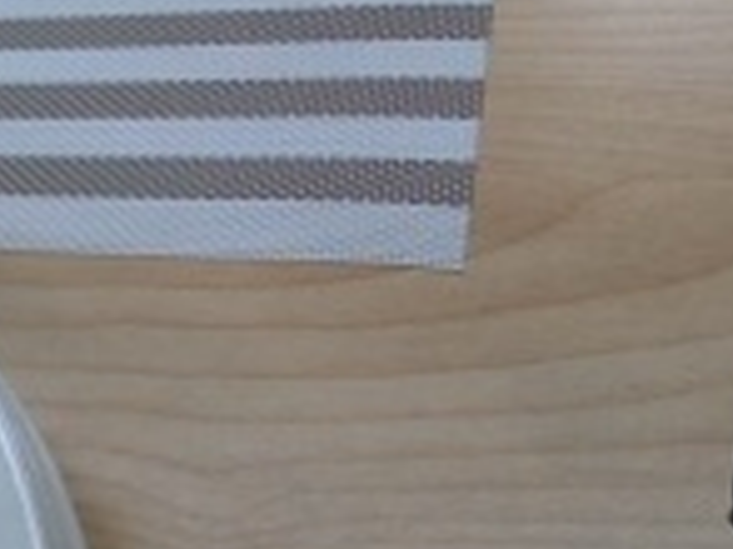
The spot at pixel (396, 17) and the spot at pixel (107, 416): which is further from the camera?
A) the spot at pixel (396, 17) B) the spot at pixel (107, 416)

A

How far from the camera would you say the spot at pixel (386, 276) is?
A) 209 millimeters B) 458 millimeters

A

Need to know if the spot at pixel (630, 276) is further from the camera than the spot at pixel (62, 112).
A) No B) Yes

A

How far back from the lens is the spot at pixel (625, 142)?
A) 127 millimeters B) 222 millimeters

B

